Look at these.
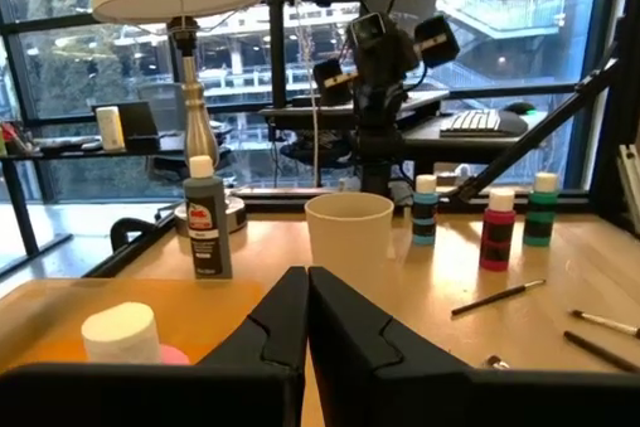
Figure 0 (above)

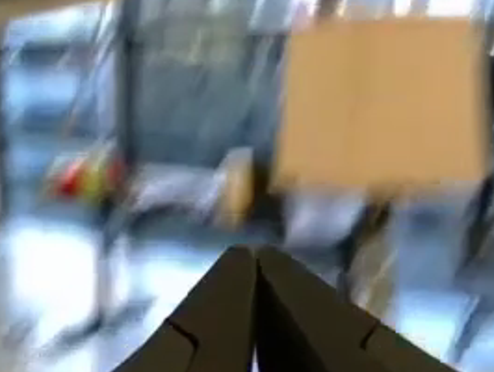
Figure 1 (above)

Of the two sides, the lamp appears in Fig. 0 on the left.
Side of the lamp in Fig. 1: right.
